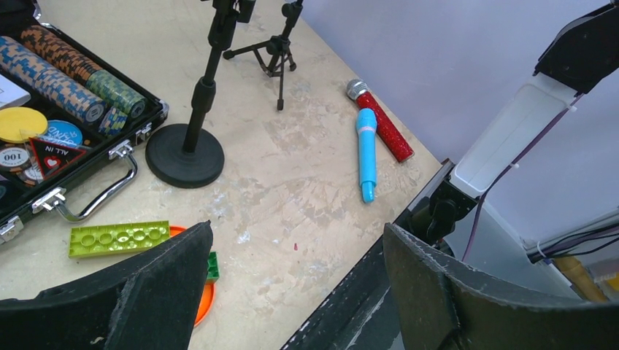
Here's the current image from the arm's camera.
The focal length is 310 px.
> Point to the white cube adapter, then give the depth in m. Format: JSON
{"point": null, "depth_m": null}
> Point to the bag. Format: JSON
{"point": null}
